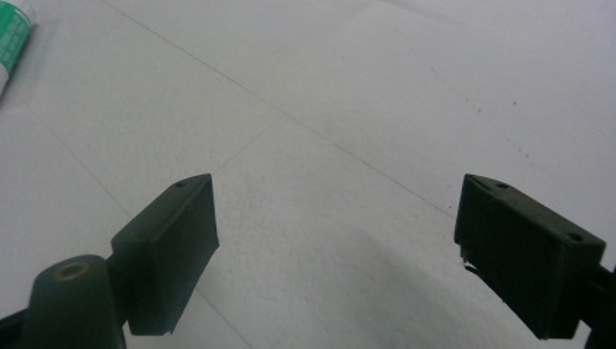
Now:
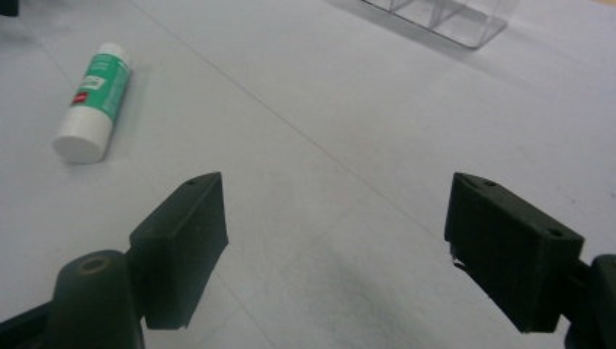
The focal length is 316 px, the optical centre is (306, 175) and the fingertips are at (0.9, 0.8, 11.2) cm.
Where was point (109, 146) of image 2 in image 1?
[4, 95]
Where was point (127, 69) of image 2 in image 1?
[27, 19]
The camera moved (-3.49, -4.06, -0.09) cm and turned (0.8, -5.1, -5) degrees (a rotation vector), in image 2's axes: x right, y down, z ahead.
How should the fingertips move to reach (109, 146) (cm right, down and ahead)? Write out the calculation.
In image 1: (4, 95)
Lens distortion: small
Without the rotation = (4, 95) rotated by (-0.8, 5.1, 5) degrees = (62, 83)
Shift in y = 83 - 146 = -63 px
Pixels from centre = 83 - 175 = -92 px
Depth = (focal length * move down - pixels from centre * move ahead) / shift = (316 * (-4.06) - (-92) * (-0.09)) / (-63) = (-1282.96 - 8.28) / (-63) = -1291.24 / (-63) = 20.5 cm
Right of the camera = (x - centre x) * depth / focal length = (109 - 306) * 20.5 / 316 = -12.8 cm
Down from the camera = (y - centre y) * depth / focal length = (146 - 175) * 20.5 / 316 = -1.9 cm
From the fingertips = (right, down, depth) - fingertips = (-12.8, -1.9, 20.5) - (0.9, 0.8, 11.2) = (-13.7, -2.7, 9.3) cm
Would the fingertips close on that exact spot? no
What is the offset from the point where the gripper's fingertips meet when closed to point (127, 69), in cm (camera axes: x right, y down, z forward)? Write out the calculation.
In image 1: (27, 19)
Lens distortion: small
Without the rotation = (27, 19) rotated by (-0.8, 5.1, 5) degrees = (88, 14)
Shift in y = 14 - 69 = -55 px
Pixels from centre = 14 - 175 = -161 px
Depth = (focal length * move down - pixels from centre * move ahead) / shift = (316 * (-4.06) - (-161) * (-0.09)) / (-55) = (-1282.96 - 14.49) / (-55) = -1297.45 / (-55) = 23.6 cm
Right of the camera ~ -13.6 cm
Down from the camera ~ -8.0 cm
From the fingertips = (right, down, depth) - fingertips = (-13.6, -8.0, 23.6) - (0.9, 0.8, 11.2) = (-14.5, -8.8, 12.4) cm
Would the fingertips close on that exact spot? no
